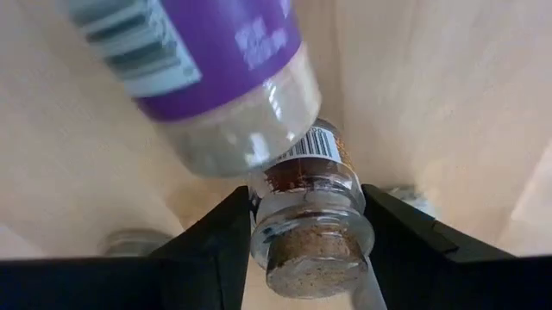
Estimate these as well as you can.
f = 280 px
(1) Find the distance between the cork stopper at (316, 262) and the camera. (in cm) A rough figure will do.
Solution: 7
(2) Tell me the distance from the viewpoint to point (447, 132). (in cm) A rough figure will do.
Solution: 13
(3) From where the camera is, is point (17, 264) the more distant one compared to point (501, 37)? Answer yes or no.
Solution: no
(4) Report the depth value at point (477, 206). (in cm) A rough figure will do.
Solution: 16
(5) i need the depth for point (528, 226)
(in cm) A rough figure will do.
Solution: 18
